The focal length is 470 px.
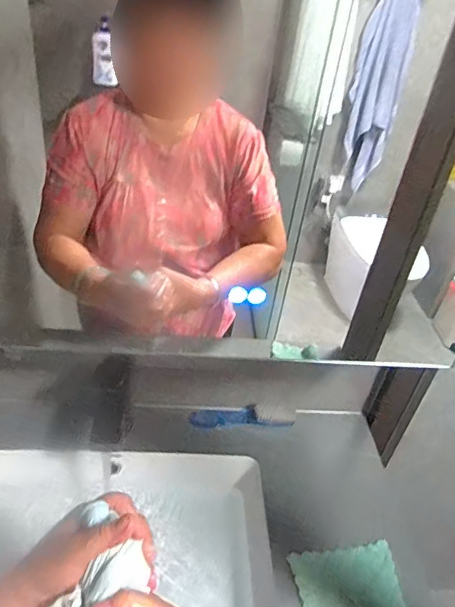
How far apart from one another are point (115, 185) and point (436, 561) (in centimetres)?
132.6

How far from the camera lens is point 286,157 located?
2622 mm

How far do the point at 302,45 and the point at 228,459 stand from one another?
2.113 m

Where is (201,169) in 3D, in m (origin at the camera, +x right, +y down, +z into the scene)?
(-0.055, -0.281, 0.988)

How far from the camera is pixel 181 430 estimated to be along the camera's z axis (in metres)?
0.844

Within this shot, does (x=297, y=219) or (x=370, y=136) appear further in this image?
(x=370, y=136)

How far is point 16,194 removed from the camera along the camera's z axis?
3.895 feet

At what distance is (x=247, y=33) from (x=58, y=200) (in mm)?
2031

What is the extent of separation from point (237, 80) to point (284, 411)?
91.95 inches

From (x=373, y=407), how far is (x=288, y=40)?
2115 millimetres

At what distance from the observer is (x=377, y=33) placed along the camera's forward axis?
230.9 cm

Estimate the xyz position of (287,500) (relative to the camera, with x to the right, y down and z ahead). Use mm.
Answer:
(94, 312, 747)

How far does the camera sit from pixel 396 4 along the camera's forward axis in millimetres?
2220

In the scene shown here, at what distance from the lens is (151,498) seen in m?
0.797

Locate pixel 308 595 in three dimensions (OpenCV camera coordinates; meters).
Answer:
(0.107, 0.385, 0.621)

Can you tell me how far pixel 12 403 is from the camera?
31.31 inches

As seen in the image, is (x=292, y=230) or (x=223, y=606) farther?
(x=292, y=230)

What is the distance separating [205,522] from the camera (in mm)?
776

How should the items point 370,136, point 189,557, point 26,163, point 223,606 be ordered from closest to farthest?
point 223,606 < point 189,557 < point 26,163 < point 370,136

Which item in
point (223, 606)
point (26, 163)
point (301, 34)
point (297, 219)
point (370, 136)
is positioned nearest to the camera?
point (223, 606)

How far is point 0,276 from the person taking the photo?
110.8cm

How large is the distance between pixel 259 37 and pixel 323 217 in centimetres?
105.5

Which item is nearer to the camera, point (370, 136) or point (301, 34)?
point (301, 34)
